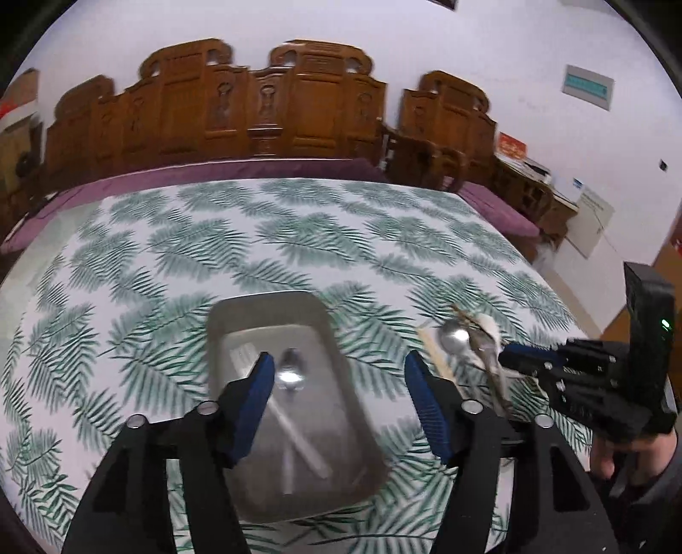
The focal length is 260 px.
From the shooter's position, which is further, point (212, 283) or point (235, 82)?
point (235, 82)

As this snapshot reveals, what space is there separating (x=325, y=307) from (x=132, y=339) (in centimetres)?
24.6

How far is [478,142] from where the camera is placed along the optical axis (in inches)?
51.16

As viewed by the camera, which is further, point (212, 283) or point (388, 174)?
point (388, 174)

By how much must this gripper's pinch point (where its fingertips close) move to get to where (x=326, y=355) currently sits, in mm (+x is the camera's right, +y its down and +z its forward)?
(-16, 37, 151)

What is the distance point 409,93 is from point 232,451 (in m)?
1.583

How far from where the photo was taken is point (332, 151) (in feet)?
3.916

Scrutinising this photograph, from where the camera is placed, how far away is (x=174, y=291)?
0.312 m

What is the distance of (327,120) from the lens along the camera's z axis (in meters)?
1.110

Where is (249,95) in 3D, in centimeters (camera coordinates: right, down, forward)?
(-44.1, -93.5, 95.0)

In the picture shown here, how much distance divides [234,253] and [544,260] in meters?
1.947

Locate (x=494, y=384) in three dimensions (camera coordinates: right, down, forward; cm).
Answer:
(19.9, 12.2, 28.1)

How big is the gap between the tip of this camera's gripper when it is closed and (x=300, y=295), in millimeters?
152

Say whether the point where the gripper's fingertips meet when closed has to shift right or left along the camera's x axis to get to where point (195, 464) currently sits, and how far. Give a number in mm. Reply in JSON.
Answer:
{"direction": "left", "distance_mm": 39}

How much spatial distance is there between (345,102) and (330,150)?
0.274 m

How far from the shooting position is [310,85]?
994 millimetres

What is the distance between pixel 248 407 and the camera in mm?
85

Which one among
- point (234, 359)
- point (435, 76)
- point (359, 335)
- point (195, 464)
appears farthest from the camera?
point (435, 76)

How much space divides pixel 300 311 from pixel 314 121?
118.1 centimetres

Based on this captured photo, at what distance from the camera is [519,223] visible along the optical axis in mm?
1020

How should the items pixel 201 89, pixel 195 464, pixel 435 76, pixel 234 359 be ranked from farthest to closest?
pixel 435 76 → pixel 201 89 → pixel 234 359 → pixel 195 464

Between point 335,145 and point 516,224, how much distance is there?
38.08 inches

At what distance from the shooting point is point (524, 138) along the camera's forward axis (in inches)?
52.14

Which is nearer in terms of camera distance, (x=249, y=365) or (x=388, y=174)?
(x=249, y=365)

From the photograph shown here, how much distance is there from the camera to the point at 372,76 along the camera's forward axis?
3.404ft

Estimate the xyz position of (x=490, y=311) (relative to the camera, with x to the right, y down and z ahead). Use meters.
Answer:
(0.249, 0.036, 0.384)

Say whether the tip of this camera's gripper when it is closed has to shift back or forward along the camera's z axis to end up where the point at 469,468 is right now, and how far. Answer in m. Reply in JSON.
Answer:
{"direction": "back", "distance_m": 0.079}
